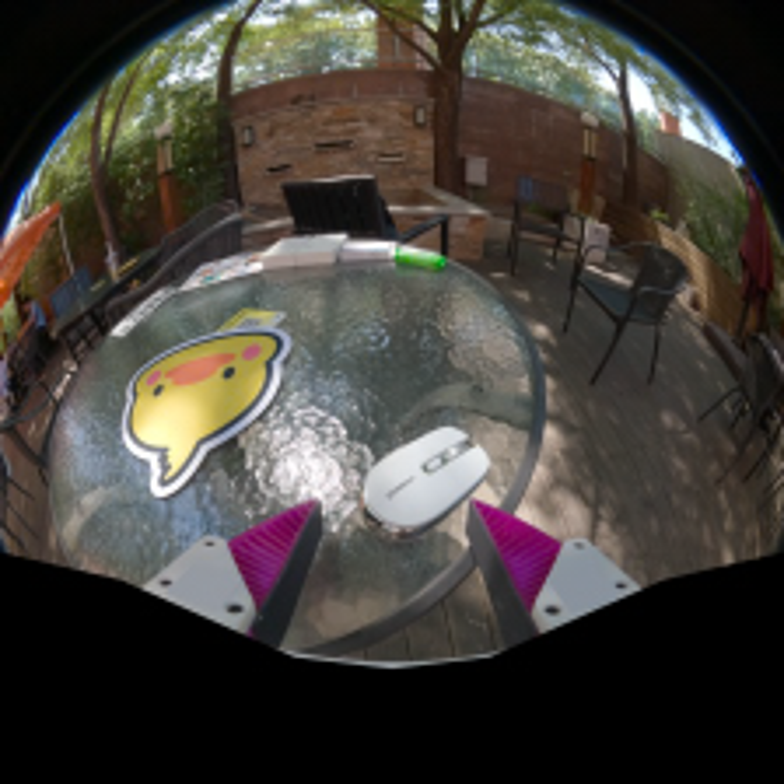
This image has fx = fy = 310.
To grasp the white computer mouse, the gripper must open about 5.6 centimetres.
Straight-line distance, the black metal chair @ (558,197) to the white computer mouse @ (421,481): 299.3 centimetres.
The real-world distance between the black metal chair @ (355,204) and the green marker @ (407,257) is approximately 57.4 centimetres.
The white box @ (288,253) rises 3.1 centimetres from the work surface.
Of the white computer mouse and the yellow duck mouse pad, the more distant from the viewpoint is the yellow duck mouse pad.
